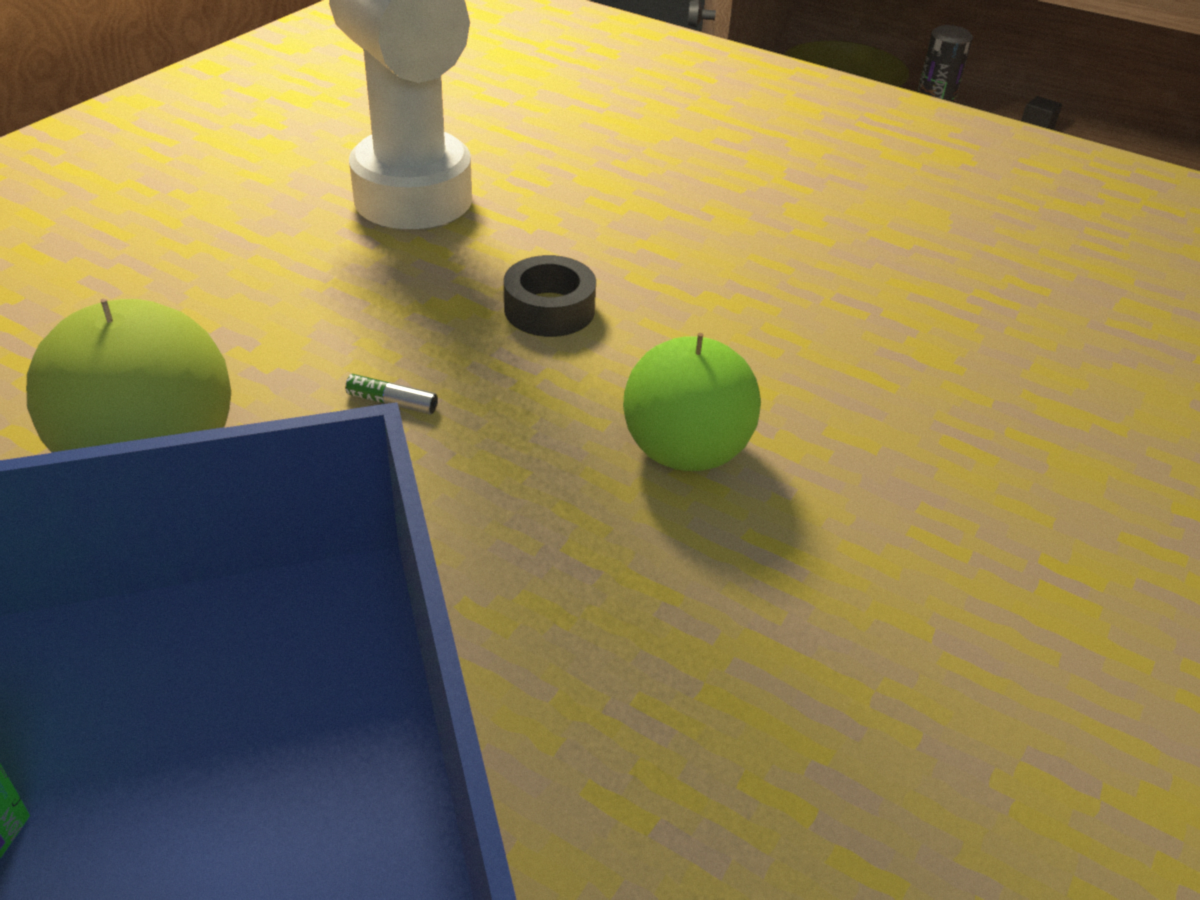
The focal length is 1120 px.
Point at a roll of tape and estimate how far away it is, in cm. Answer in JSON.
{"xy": [549, 310], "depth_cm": 57.3}
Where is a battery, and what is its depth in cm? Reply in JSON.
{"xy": [391, 393], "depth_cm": 53.1}
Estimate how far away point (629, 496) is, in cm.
49.9
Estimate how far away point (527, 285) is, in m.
0.60
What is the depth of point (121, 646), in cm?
42.3
